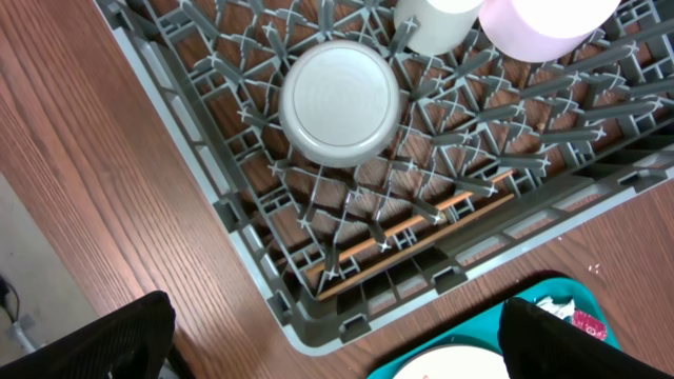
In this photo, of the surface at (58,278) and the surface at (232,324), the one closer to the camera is the surface at (232,324).
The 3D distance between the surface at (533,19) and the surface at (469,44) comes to 73 mm.
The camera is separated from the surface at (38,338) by 1244 mm.
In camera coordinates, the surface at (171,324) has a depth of 96 mm.
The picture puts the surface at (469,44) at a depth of 350 mm.
